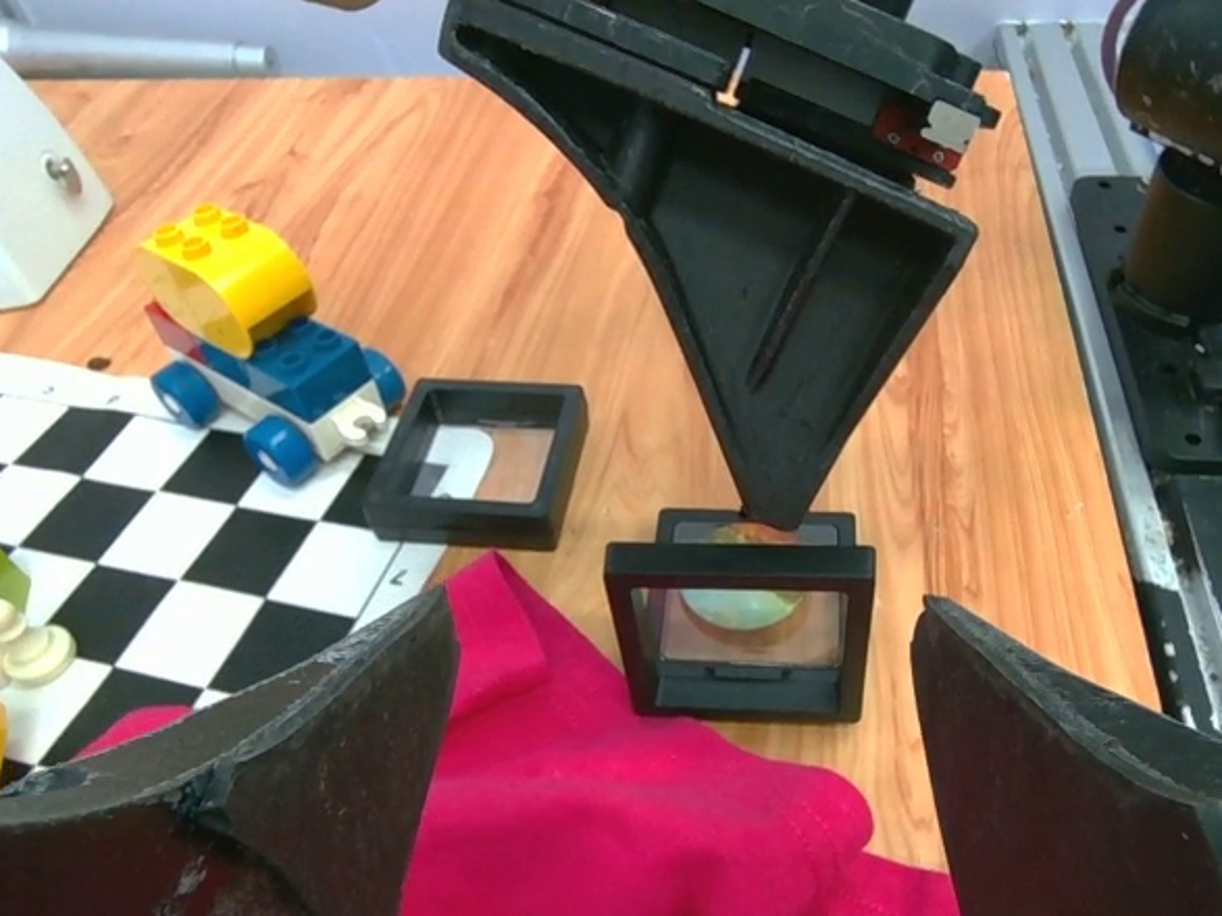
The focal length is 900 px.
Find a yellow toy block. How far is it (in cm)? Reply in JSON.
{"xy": [225, 275], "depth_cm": 30.9}
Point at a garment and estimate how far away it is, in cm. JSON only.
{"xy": [642, 862], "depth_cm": 21.2}
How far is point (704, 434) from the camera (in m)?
0.36
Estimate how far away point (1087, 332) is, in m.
0.39
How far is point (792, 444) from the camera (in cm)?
19.5
